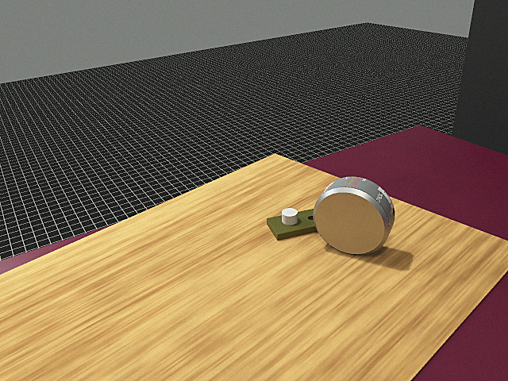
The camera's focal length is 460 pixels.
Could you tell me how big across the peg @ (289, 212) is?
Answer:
1.9 centimetres
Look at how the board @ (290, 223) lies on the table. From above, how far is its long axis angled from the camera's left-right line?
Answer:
18 deg
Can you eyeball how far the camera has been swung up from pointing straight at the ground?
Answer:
61 deg
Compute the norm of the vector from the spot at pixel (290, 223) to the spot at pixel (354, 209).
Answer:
10.0 centimetres
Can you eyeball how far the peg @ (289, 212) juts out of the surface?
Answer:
1.3 centimetres
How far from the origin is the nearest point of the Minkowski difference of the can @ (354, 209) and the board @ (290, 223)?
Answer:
1.3 centimetres
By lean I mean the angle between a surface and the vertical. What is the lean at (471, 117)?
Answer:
0 deg
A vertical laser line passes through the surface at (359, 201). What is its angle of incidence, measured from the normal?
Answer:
90 deg
